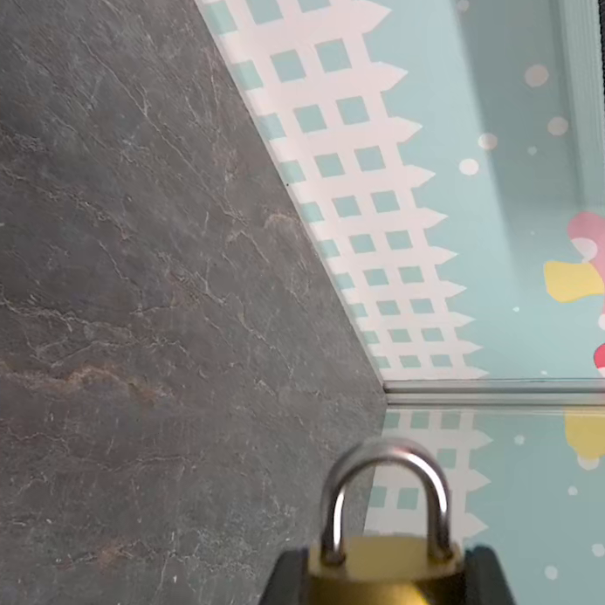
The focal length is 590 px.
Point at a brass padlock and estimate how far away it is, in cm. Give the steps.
Position in the image: (386, 586)
Edges: (310, 585), (463, 585)
Size in the image = 463 - 310 = 153 px
Physical size: about 2.2 cm
Depth = focal length * physical size / size in the image = 590 * 2.2 / 153 = 8.5 cm
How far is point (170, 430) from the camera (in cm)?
45.0
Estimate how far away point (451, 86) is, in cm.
58.2
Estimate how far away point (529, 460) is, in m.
0.830
